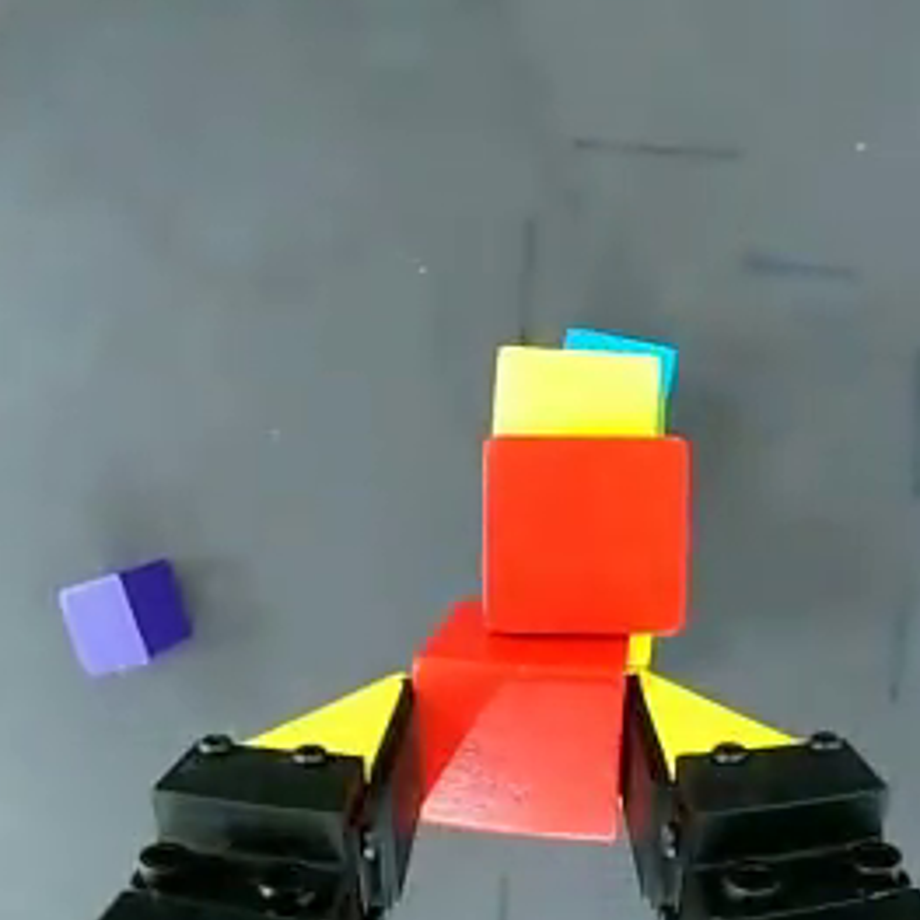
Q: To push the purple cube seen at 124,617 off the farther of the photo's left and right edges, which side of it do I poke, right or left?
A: left
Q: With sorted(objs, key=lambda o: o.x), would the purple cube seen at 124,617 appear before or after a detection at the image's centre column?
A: before
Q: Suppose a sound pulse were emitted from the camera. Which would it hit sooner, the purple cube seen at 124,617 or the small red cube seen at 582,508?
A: the small red cube
